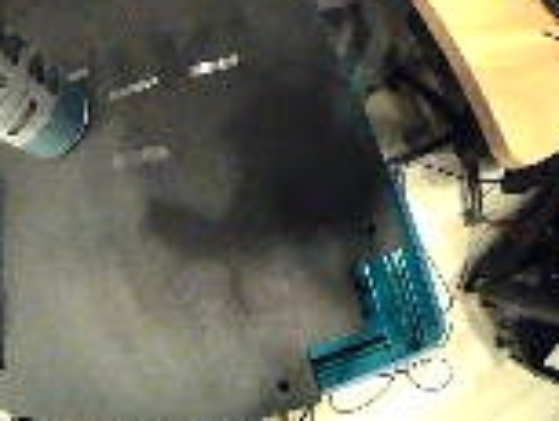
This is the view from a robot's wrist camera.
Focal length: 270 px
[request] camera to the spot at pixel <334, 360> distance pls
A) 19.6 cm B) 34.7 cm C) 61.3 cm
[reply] A) 19.6 cm
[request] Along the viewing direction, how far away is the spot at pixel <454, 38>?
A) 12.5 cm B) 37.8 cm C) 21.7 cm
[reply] C) 21.7 cm
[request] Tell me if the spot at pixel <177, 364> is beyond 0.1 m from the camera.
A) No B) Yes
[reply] B) Yes
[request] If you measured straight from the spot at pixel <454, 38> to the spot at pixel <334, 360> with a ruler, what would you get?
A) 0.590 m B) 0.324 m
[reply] B) 0.324 m
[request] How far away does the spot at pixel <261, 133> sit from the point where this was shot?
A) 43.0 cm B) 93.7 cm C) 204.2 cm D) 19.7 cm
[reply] D) 19.7 cm
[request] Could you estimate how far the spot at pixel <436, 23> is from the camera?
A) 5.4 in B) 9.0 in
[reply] B) 9.0 in
